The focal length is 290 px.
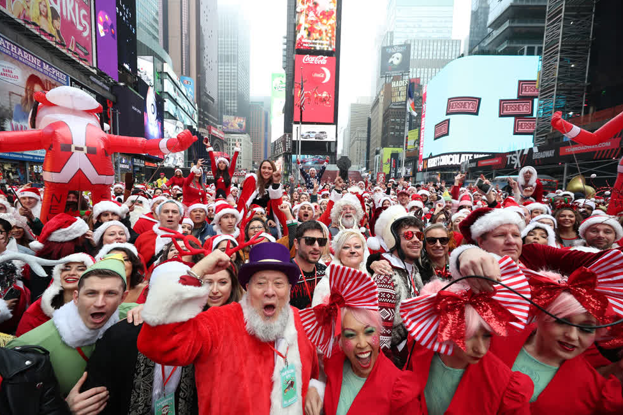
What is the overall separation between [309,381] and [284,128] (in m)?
63.0

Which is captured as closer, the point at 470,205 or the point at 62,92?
the point at 62,92

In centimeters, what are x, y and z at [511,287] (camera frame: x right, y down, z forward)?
(89, 36, 130)

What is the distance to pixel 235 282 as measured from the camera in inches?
98.0

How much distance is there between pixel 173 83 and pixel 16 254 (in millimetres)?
61848

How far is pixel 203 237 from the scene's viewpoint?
516 centimetres

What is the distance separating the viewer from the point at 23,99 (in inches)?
536

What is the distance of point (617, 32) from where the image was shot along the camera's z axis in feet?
60.2

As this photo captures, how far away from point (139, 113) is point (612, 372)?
125ft

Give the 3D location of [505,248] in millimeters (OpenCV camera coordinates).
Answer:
(1487, 313, 2228)

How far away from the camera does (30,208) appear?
5.38 meters

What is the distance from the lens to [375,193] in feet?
32.3

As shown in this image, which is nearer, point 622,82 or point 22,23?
point 22,23

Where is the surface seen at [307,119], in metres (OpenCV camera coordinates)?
(-0.52, -11.87, 39.12)

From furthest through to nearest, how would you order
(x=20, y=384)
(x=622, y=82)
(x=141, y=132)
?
(x=141, y=132), (x=622, y=82), (x=20, y=384)

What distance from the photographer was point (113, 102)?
1086 inches

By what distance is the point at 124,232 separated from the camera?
12.8 ft

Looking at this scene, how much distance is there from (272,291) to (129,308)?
1286 mm

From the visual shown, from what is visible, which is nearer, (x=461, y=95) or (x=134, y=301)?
(x=134, y=301)

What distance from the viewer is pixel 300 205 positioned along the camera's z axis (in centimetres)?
662

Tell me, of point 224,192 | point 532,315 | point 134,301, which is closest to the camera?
point 532,315

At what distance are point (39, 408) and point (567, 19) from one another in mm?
31612

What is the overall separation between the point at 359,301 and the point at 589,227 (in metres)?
3.88
